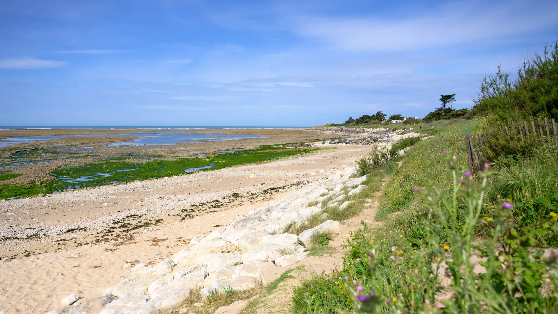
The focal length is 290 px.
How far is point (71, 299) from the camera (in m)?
5.488
